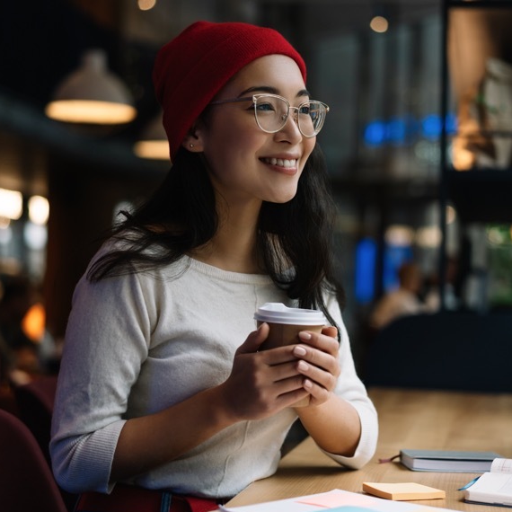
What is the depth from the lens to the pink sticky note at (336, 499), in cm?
137.4
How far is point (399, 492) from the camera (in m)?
1.44
